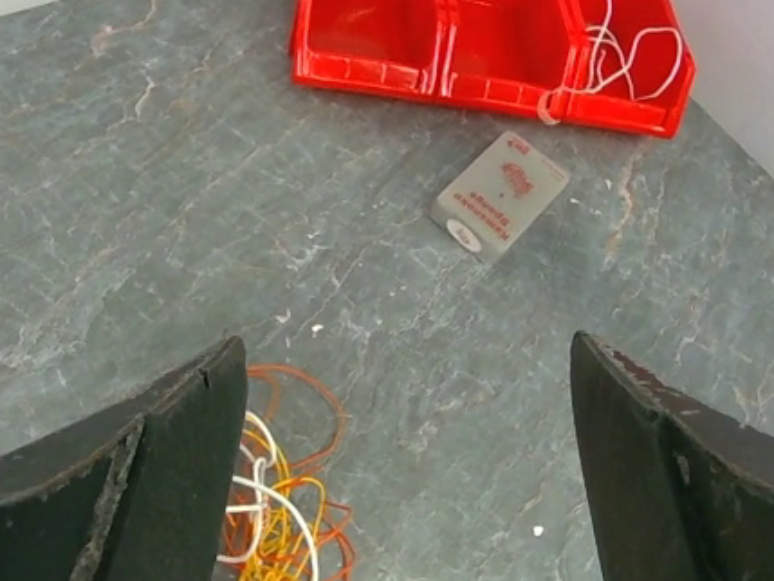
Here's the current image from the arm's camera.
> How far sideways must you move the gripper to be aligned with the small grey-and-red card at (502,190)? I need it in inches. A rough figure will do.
3 in to the right
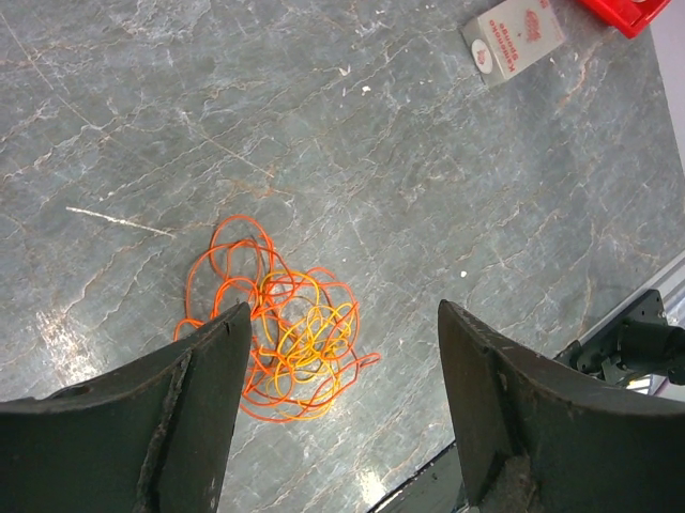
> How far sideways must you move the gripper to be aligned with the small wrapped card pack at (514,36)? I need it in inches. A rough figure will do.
7 in to the right
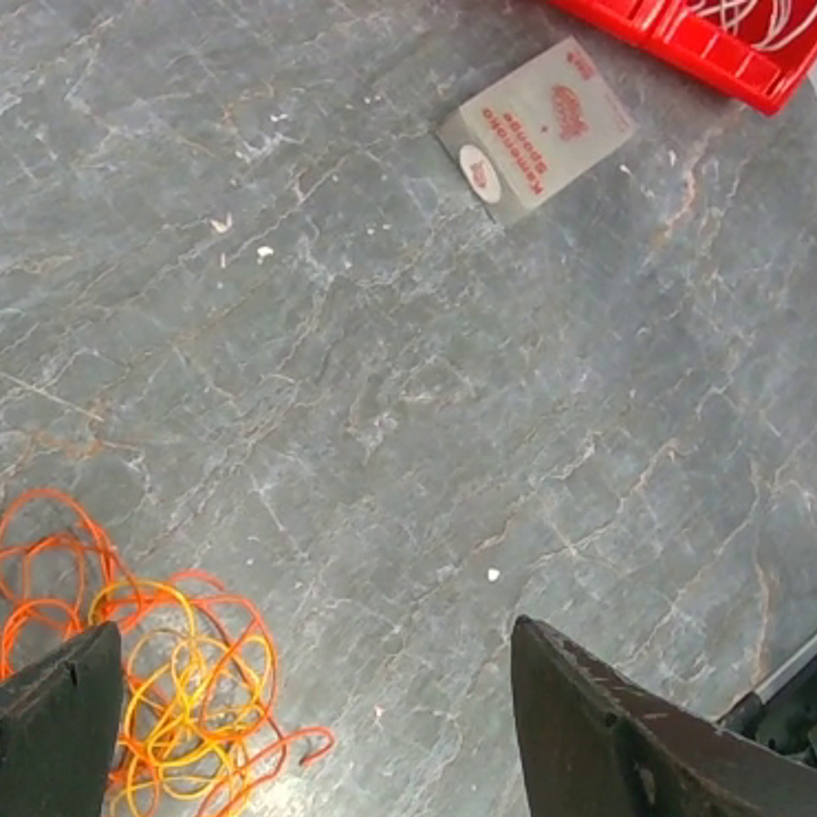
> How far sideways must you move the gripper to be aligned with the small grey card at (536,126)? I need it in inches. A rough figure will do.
5 in to the right
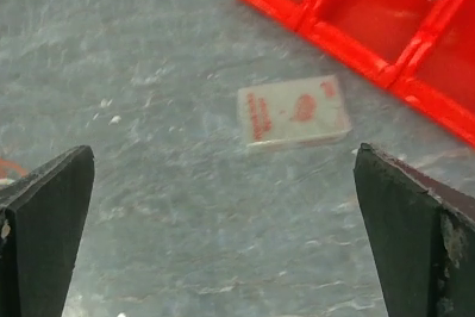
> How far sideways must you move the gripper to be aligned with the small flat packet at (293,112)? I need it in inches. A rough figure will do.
3 in to the right
